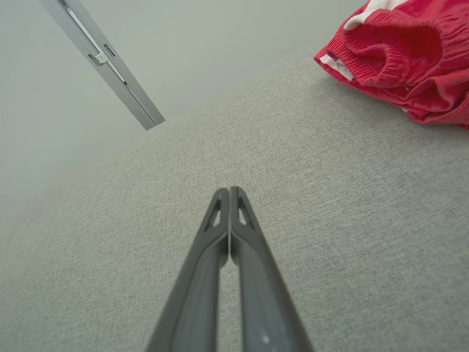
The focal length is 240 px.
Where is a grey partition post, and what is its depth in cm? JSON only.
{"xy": [99, 54], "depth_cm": 63.5}
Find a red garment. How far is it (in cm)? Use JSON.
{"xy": [434, 55], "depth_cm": 14.7}
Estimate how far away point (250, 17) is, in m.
0.627
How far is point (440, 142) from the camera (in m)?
0.163
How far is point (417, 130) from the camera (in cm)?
17.7
